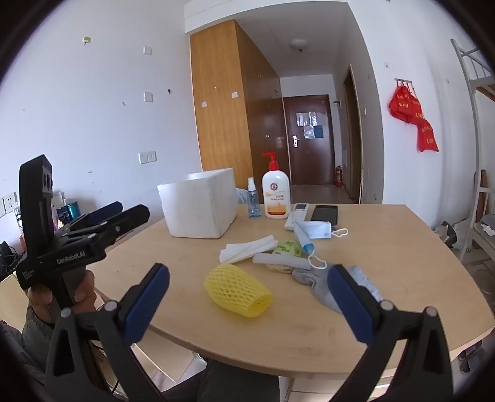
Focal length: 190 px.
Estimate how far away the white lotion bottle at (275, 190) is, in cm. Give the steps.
Actual size: about 19.8 cm
Edge pixels: (273, 152), (278, 218)
Size in pixels = sqrt((278 - 273)^2 + (218 - 152)^2) = 66 px
Depth = focal length * actual size / size in pixels = 190 * 19.8 / 66 = 57.0 cm
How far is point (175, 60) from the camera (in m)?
1.396
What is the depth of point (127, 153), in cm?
112.7
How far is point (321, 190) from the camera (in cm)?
363.1
